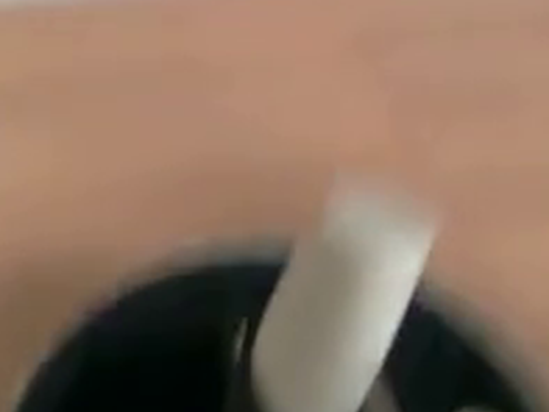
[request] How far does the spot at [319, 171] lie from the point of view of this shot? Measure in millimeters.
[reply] 546 millimeters
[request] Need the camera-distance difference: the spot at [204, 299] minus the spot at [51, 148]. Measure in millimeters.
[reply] -287 millimeters
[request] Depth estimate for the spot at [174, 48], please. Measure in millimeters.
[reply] 605 millimeters
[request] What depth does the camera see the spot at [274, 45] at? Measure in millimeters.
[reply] 621 millimeters
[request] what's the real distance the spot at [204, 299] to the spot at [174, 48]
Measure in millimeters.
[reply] 390 millimeters
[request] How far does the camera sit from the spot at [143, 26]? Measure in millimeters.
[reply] 617 millimeters
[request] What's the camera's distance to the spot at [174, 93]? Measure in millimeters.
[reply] 575 millimeters
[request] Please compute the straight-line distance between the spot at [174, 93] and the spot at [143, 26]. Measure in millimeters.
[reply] 71 millimeters
